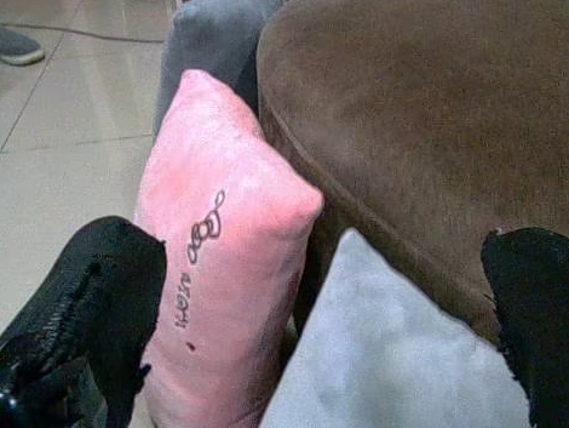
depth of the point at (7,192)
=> 969 mm
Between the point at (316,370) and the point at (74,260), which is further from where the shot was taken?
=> the point at (316,370)
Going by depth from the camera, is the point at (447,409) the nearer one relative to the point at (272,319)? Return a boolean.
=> true
